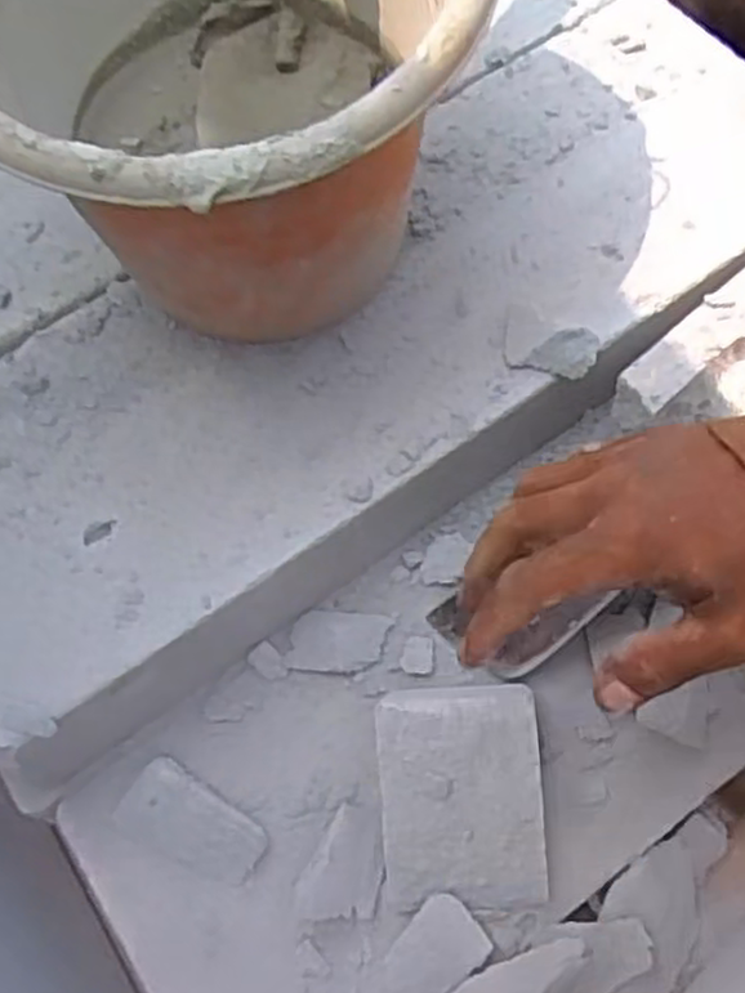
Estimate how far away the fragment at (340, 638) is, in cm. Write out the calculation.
Edge pixels: (289, 638), (384, 646)
Real size ≈ 5.1 cm
Apparent size = √((384 - 289)² + (646 - 638)²) = 95 px
Focal length ≈ 890 px
Depth = focal length × real size / apparent size = 890 × 5.1 / 95 = 47.8 cm
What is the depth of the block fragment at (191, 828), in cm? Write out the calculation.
Edge pixels: (131, 783), (252, 873)
Real size ≈ 7.4 cm
Apparent size = √((252 - 131)² + (873 - 783)²) = 151 px
Depth = focal length × real size / apparent size = 890 × 7.4 / 151 = 43.6 cm
